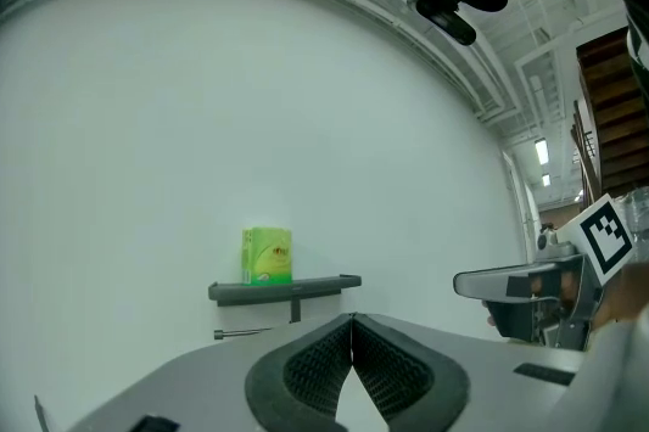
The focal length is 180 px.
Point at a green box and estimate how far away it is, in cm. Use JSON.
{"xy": [267, 261], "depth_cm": 28.8}
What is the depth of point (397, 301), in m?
0.543
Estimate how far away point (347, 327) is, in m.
0.097
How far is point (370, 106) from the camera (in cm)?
64.8
